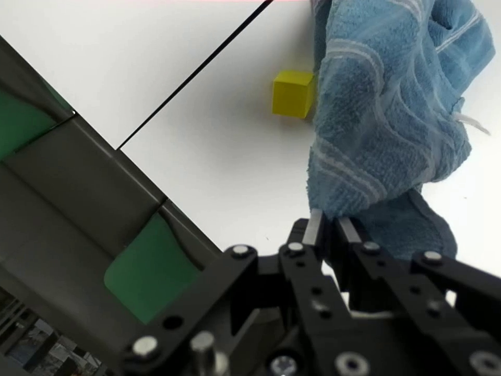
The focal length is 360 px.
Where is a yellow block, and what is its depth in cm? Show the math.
Pixel: (293, 94)
Edges: (292, 117), (294, 70)
Apparent size = sqrt((294 - 292)**2 + (117 - 70)**2) = 47 px
Real size ~ 6.5 cm
Distance from the camera = focal length * real size / apparent size = 360 * 6.5 / 47 = 49.8 cm
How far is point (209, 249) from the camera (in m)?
1.269
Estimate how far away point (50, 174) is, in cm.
135.3
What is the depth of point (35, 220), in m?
1.483
